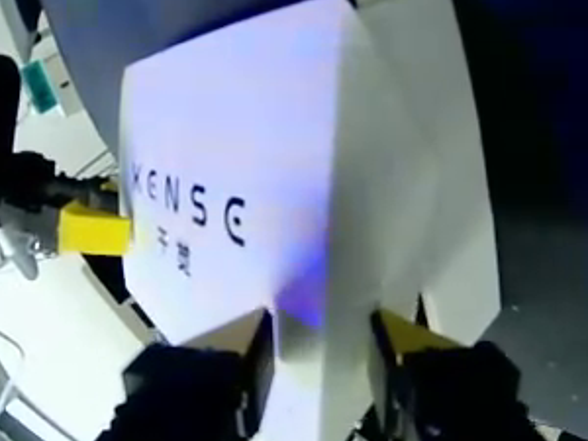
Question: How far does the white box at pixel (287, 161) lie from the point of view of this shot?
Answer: The camera is 10.3 cm from the white box at pixel (287, 161).

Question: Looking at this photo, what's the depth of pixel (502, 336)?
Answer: Somewhere near 17.8 cm.

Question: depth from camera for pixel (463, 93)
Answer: Approximately 11.1 cm.

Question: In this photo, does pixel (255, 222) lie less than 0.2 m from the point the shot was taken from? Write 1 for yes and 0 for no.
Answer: 1

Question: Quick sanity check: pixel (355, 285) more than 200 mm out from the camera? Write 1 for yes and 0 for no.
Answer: 0

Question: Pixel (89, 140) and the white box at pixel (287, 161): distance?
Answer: About 318.3 cm apart.

